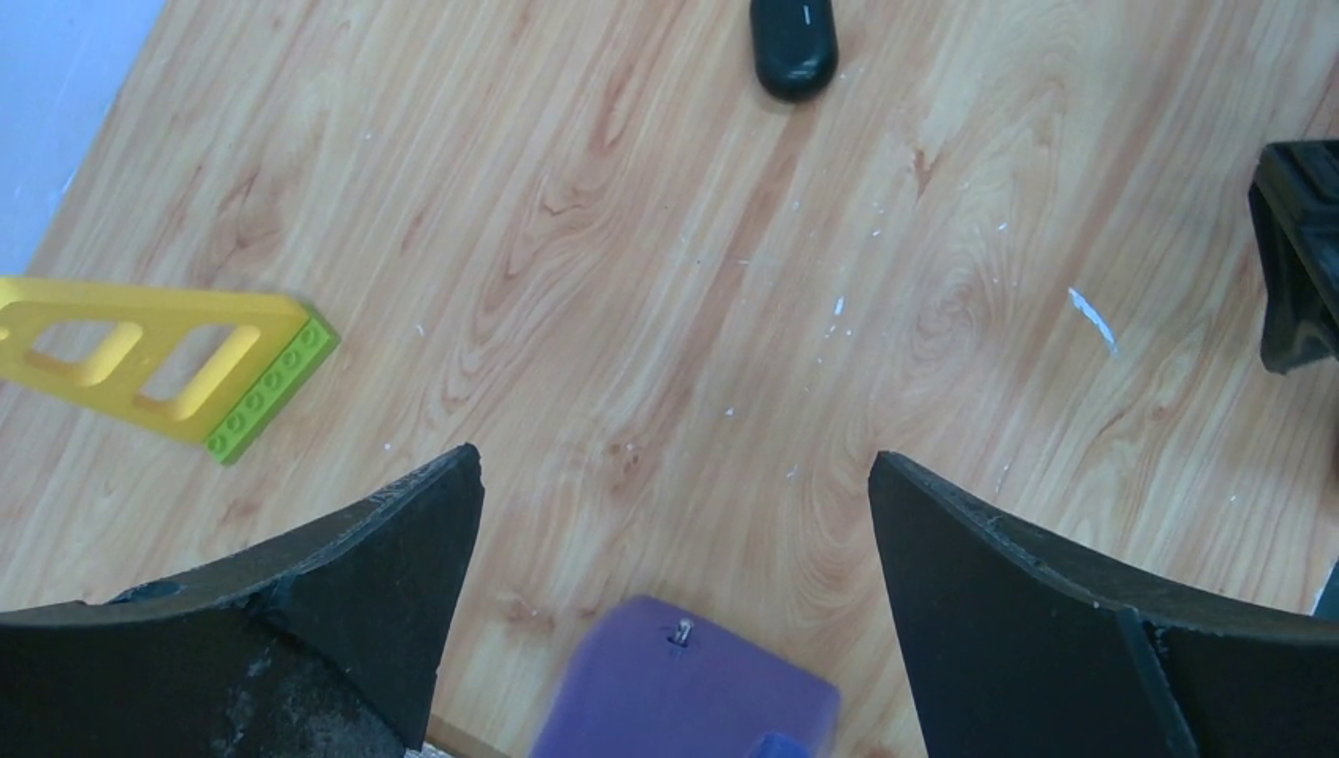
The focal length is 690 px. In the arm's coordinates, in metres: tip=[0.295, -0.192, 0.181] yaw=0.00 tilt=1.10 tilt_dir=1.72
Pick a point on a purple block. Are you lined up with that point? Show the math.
Purple block: at (709, 698)
Where the gripper would land if lowered vertically: (780, 492)
Gap right in the picture ≈ -0.017 m
Gap up in the picture ≈ -0.075 m
Picture right, in the arm's axes = (cos(yaw), sin(yaw)) = (cos(0.00), sin(0.00)) = (1.000, 0.000)
Picture up, in the arm's axes = (-sin(yaw), cos(yaw)) = (0.000, 1.000)
Move = gap right · picture right + gap up · picture up = -0.017 · (1.000, 0.000) + (-0.075) · (0.000, 1.000) = (-0.017, -0.075) m
Goal = tip + move = (0.295, -0.192) + (-0.017, -0.075) = (0.278, -0.267) m
Distance to move = √((-0.017)² + (-0.075)²) = 0.077 m
Lined up (within 0.02 m)? 0.077 ≥ 0.02, so no
